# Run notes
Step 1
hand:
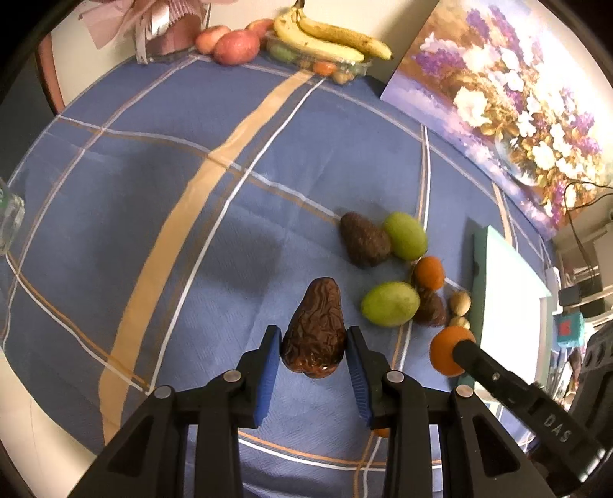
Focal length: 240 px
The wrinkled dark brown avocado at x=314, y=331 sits 11.3 cm from the camera.
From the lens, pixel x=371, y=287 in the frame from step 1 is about 21.0 cm away.
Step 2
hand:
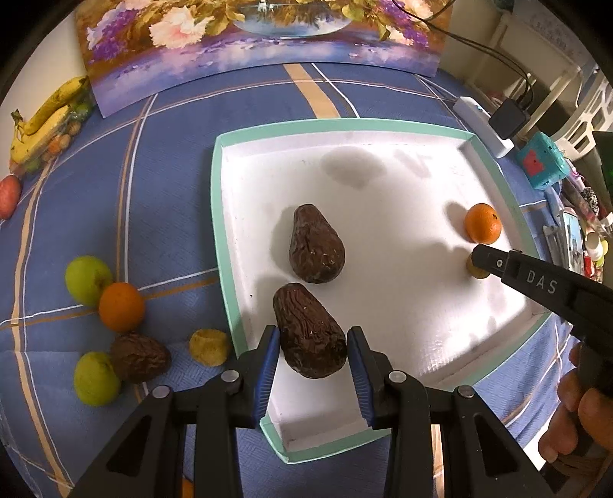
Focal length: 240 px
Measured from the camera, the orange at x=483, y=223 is 16.1 cm away.
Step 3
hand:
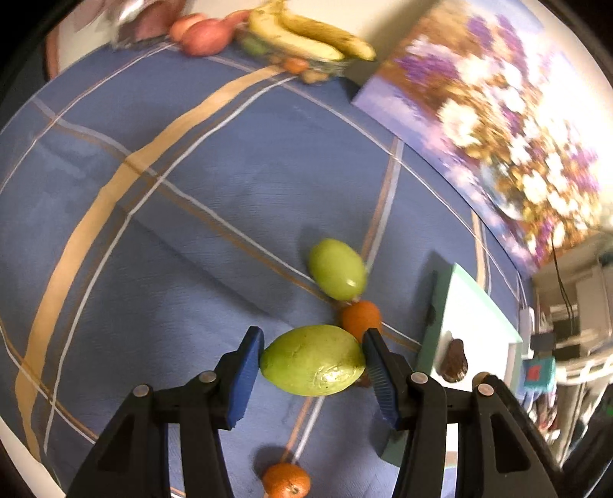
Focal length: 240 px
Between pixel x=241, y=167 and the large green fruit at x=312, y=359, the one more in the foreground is the large green fruit at x=312, y=359.
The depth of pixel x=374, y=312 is 17.7 cm.
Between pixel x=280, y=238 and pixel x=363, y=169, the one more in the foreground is pixel x=280, y=238.
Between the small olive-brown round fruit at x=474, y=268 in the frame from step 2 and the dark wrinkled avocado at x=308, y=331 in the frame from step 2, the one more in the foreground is the dark wrinkled avocado.
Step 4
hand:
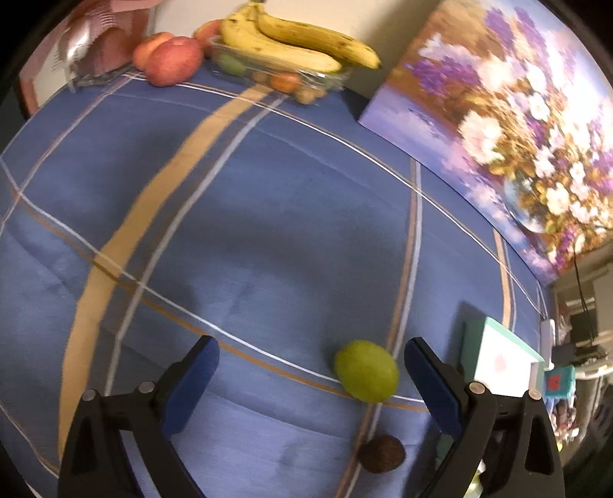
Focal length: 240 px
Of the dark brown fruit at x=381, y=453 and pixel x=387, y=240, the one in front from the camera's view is the dark brown fruit at x=381, y=453.
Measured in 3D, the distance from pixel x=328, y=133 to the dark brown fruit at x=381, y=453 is 30.6 cm.
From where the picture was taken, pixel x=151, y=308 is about 12.8 cm away.
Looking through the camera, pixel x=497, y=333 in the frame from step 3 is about 29.9 cm away.
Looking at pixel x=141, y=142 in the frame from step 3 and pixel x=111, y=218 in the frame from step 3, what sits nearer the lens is pixel x=111, y=218 in the frame from step 3.
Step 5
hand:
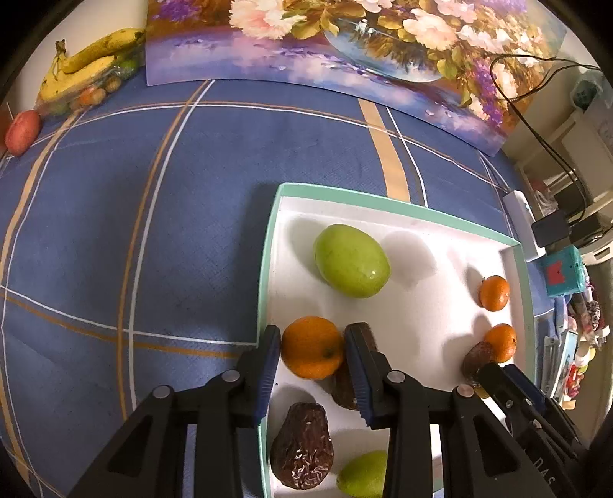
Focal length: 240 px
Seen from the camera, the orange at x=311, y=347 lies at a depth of 10.8 cm.
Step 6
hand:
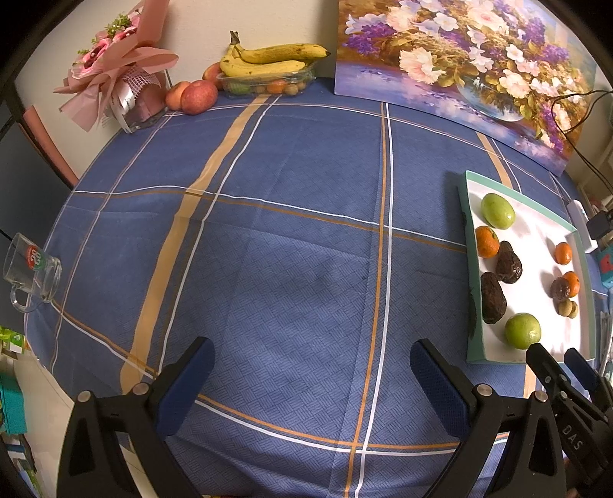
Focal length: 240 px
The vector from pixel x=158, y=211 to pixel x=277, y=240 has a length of 17.0 cm.
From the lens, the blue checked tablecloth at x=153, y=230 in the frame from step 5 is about 14.0 cm away.
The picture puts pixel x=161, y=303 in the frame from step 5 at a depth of 13.0 cm.
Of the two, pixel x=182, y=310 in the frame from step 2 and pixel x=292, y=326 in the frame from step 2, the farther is pixel x=182, y=310 in the frame from step 2.
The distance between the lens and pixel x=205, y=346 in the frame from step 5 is 13.0 cm.
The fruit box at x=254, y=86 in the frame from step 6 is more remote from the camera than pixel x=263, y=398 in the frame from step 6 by 16.8 cm.
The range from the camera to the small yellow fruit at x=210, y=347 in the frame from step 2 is 12.2 cm.
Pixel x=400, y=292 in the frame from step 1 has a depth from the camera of 17.9 cm.
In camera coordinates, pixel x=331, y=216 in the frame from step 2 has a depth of 17.3 cm.
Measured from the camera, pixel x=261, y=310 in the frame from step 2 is 14.8 cm away.
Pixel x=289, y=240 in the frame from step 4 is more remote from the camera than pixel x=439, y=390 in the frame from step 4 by 10.4 cm.
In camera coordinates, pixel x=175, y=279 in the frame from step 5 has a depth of 13.6 cm.
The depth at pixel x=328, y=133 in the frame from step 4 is 23.3 cm.
